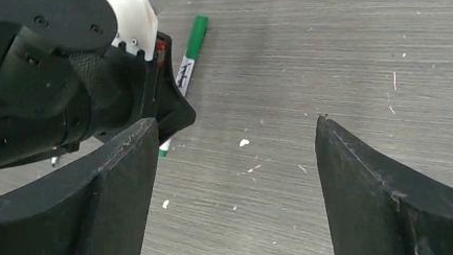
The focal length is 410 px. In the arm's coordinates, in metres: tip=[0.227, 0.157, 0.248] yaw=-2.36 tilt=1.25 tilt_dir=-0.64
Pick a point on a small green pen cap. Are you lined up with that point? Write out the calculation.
Small green pen cap: at (199, 28)
Spot straight below the gripper: (353, 182)
Gap right in the picture ≈ -0.149 m
Gap up in the picture ≈ 0.171 m
Picture right, in the arm's axes = (cos(yaw), sin(yaw)) = (cos(-2.36), sin(-2.36)) = (-0.710, -0.704)
Picture up, in the arm's axes = (-sin(yaw), cos(yaw)) = (0.704, -0.710)
Move = gap right × picture right + gap up × picture up = -0.149 × (-0.710, -0.704) + 0.171 × (0.704, -0.710) = (0.226, -0.017) m
Goal = tip + move = (0.227, 0.157) + (0.226, -0.017) = (0.453, 0.140) m
Distance to move = √(0.226² + (-0.017)²) = 0.227 m
Lined up (within 0.02 m)? 0.227 ≥ 0.02, so no
